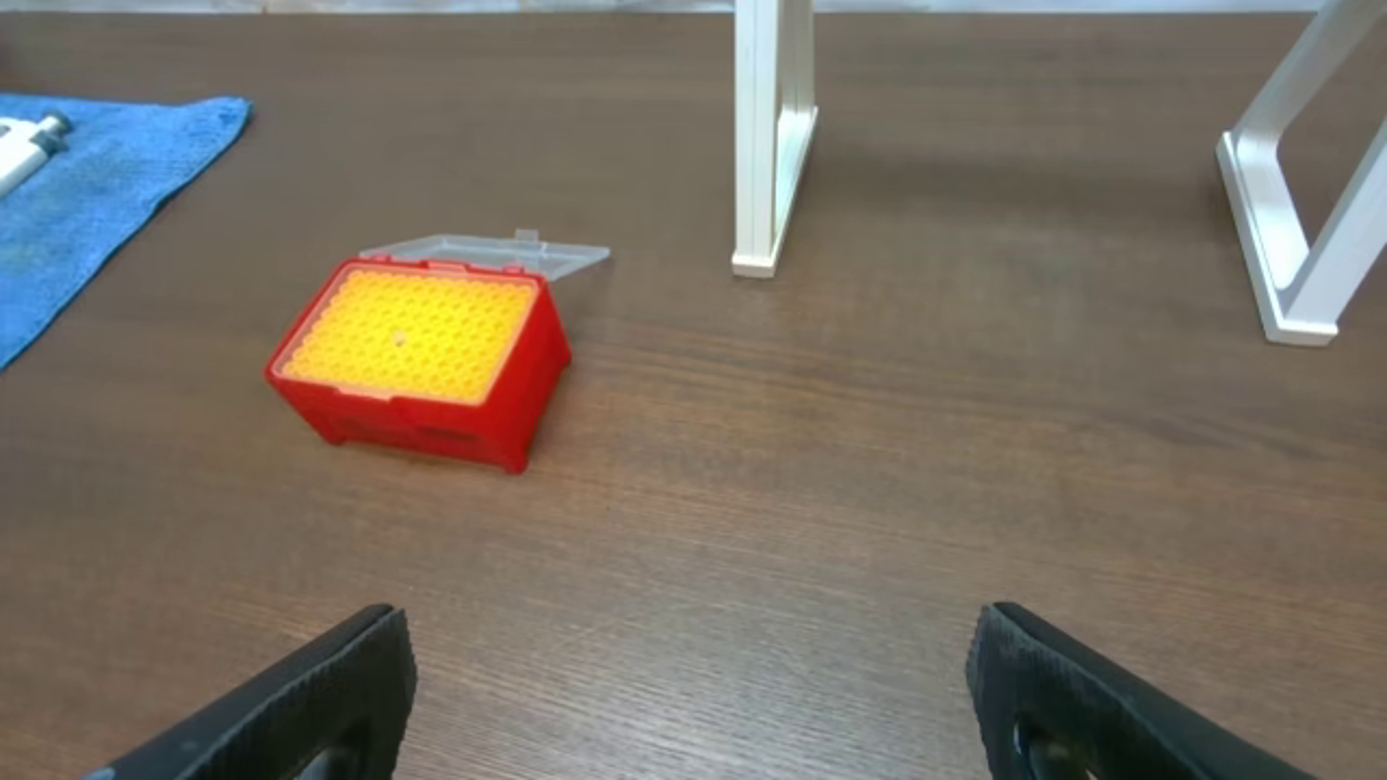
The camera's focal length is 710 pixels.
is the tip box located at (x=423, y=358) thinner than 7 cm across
no
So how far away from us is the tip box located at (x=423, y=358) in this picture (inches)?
The range from the camera to the tip box located at (x=423, y=358) is 13.4 in.
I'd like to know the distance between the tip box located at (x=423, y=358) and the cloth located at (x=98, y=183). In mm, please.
The distance separating the tip box located at (x=423, y=358) and the cloth located at (x=98, y=183) is roughly 450 mm.
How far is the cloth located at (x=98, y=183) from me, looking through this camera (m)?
The depth of the cloth located at (x=98, y=183) is 0.573 m.
